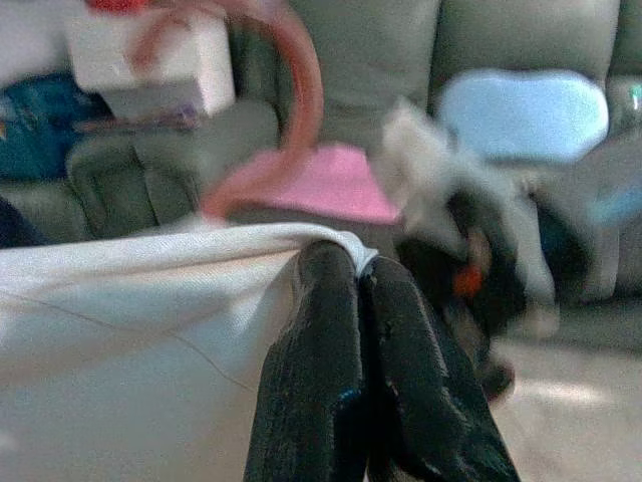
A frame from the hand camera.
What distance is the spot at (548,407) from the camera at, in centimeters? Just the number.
97.4
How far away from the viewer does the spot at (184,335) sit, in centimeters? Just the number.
9.9
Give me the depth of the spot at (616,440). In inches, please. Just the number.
36.8
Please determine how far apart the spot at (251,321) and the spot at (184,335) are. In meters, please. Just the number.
0.017
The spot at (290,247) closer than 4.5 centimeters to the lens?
No.
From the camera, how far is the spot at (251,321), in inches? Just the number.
4.0
